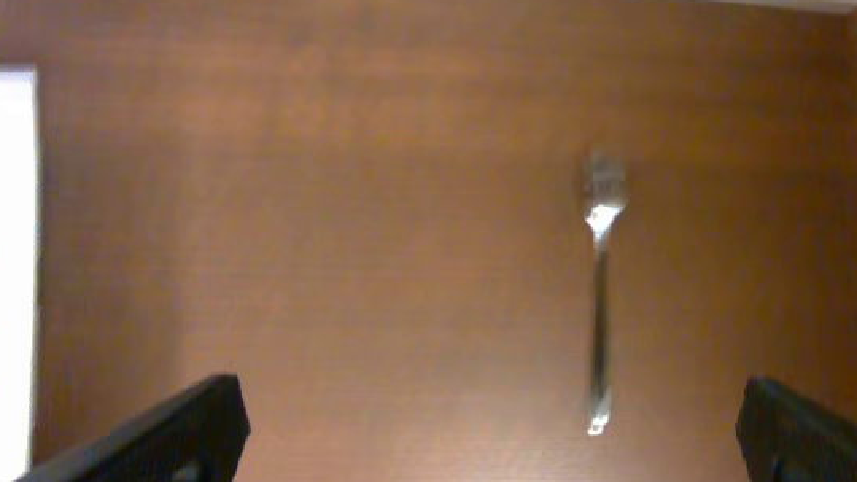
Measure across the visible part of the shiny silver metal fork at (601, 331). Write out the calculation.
True span ≈ 20.4 cm
Edge pixels: (597, 435), (608, 158)
Apparent span = sqrt((608 - 597)^2 + (435 - 158)^2) = 277 px
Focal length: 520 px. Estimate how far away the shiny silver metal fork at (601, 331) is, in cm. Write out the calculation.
Distance from the camera = focal length * true span / apparent span = 520 * 20.4 / 277 = 38.3 cm
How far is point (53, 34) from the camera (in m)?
0.349
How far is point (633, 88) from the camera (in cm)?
41.4
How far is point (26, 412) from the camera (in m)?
0.275
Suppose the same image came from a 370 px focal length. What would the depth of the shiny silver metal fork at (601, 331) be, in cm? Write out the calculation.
Distance from the camera = focal length * true span / apparent span = 370 * 20.4 / 277 = 27.2 cm
